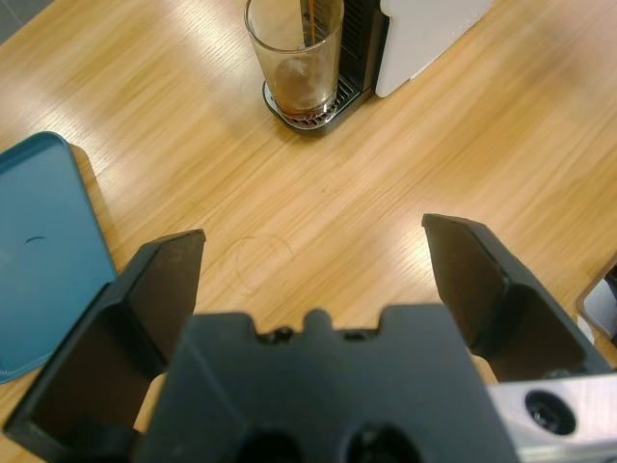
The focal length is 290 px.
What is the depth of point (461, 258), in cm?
9.5
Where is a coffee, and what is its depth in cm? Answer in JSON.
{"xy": [302, 84], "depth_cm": 22.7}
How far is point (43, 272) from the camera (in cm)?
28.6
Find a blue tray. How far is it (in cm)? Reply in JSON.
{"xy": [43, 247], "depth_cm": 29.0}
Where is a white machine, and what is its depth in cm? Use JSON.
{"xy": [425, 35], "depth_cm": 25.2}
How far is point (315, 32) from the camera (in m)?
0.256
